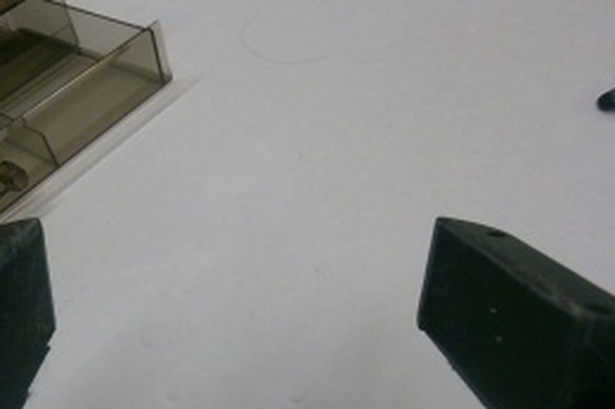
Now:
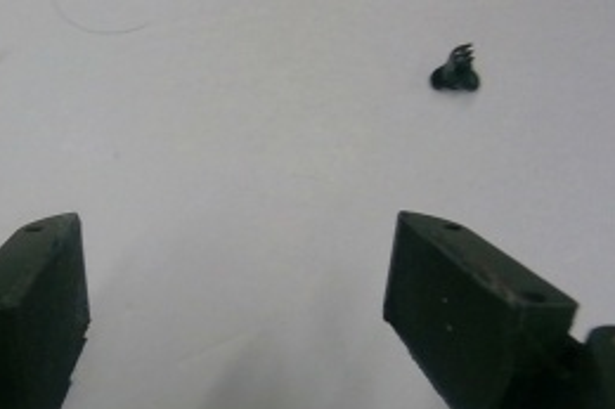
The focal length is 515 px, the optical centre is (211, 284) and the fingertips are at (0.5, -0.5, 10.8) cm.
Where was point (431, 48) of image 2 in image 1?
[598, 76]
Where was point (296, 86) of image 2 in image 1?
[462, 106]
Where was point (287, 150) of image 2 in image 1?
[454, 157]
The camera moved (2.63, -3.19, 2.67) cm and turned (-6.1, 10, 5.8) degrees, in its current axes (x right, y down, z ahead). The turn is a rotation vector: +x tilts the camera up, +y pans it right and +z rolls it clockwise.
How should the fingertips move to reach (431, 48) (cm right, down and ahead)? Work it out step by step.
In image 1: (598, 76)
Lens distortion: small
With the camera's turn undone = (598, 76) rotated by (6.1, -10, -5.8) degrees = (464, 3)
Shift in y = 3 - 48 = -45 px
Pixels from centre = 3 - 284 = -281 px
Depth = (focal length · move down - pixels from centre · move ahead) / shift = (515 · (-3.19) - (-281) · 2.67) / (-45) = (-1642.85 - (-750.27)) / (-45) = -892.58 / (-45) = 19.8 cm
Right of the camera ≈ 8.6 cm
Down from the camera ≈ -9.2 cm
From the fingertips = (right, down, depth) - fingertips = (8.6, -9.2, 19.8) - (0.5, -0.5, 10.8) = (8.1, -8.7, 9.0) cm
Between the fingers? no
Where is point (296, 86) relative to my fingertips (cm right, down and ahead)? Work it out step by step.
In image 1: (462, 106)
Lens distortion: small
With the camera's turn undone = (462, 106) rotated by (6.1, -10, -5.8) degrees = (346, 36)
Shift in x = 346 - 296 = 50 px
Pixels from centre = 346 - 211 = 135 px
Depth = (focal length · move right - pixels from centre · move ahead) / shift = (515 · 2.63 - 135 · 2.67) / 50 = (1354.45 - 360.45) / 50 = 994 / 50 = 19.9 cm
Right of the camera = (x - centre x) · depth / focal length = (296 - 211) · 19.9 / 515 = 3.3 cm
Down from the camera = (y - centre y) · depth / focal length = (86 - 284) · 19.9 / 515 = -7.7 cm
From the fingertips = (right, down, depth) - fingertips = (3.3, -7.7, 19.9) - (0.5, -0.5, 10.8) = (2.8, -7.2, 9.1) cm
Between the fingers? no
